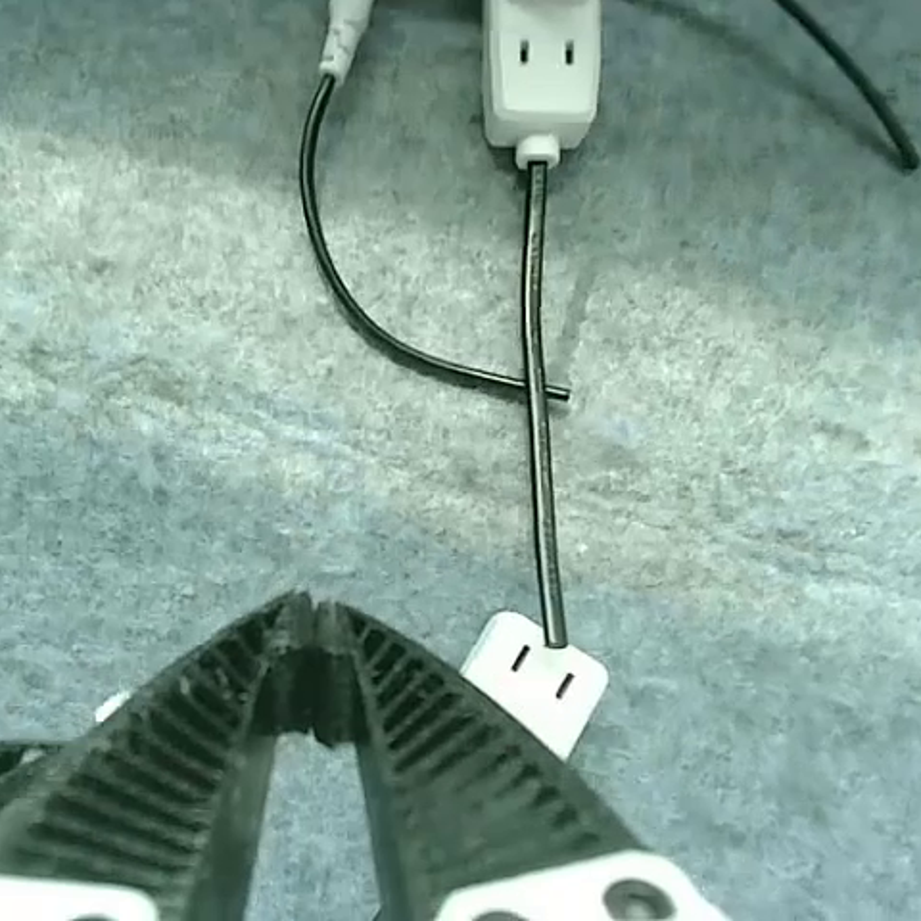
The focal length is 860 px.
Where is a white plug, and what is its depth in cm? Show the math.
Location: (549, 689)
Endpoints: (474, 646), (589, 715)
Size in the image = √((589 - 474)² + (715 - 646)²) = 134 px
Actual size ≈ 3.1 cm
Depth = focal length · actual size / size in the image = 860 · 3.1 / 134 = 19.9 cm
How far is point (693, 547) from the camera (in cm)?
22.9
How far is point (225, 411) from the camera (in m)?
0.228
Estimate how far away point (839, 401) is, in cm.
23.4
